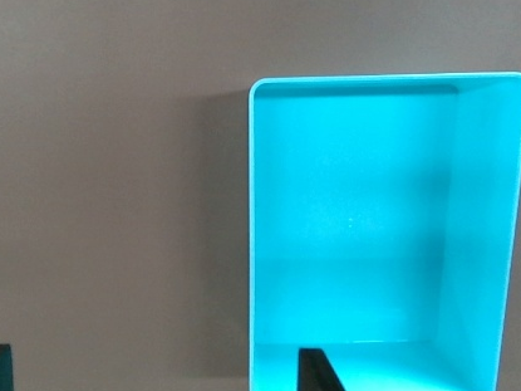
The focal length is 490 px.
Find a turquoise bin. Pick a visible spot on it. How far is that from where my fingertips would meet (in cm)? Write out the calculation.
Where the fingertips would meet: pixel (159, 356), depth ≈ 16.4 cm
Turquoise bin: pixel (384, 177), depth ≈ 52.8 cm
Ahead = object depth - fingertip depth = 52.8 - 16.4 = 36.4 cm
Right of the fingertips ≈ 22.2 cm
Down from the fingertips ≈ -6.1 cm
Total distance = sqrt(ahead^2 + right^2 + down^2) = sqrt(36.4^2 + 22.2^2 + (-6.1)^2) = 43.1 cm
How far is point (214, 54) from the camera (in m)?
0.51
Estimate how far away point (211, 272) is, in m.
0.56
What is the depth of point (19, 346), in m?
0.58
